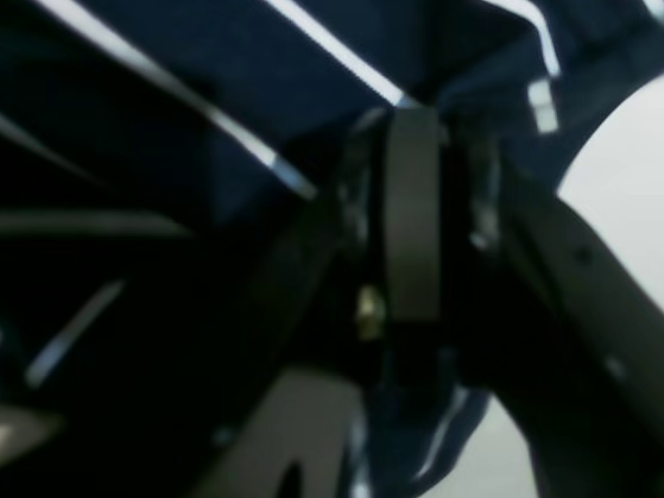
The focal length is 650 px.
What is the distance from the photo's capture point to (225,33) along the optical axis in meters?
0.133

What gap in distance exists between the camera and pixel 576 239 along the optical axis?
3.16 inches

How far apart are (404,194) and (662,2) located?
9.3 centimetres

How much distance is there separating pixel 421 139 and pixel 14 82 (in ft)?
0.260

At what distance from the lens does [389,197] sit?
9.7 cm

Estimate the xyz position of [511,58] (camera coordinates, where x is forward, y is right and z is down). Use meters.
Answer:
(0.137, 0.039, -0.042)

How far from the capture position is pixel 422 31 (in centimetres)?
13.5

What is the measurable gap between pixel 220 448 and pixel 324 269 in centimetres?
2.8

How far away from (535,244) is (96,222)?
0.312 ft

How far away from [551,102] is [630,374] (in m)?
0.096

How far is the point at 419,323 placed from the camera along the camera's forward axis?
0.100 metres

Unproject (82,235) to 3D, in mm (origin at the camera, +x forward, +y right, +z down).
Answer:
(144, -48, -3)

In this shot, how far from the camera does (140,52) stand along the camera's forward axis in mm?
133

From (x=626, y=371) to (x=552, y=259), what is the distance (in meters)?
0.020

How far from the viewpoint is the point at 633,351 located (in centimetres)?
6.2

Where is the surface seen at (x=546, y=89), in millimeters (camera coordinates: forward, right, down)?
(139, 48, -36)

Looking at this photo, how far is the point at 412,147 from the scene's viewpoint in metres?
0.100

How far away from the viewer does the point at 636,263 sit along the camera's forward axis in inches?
6.90
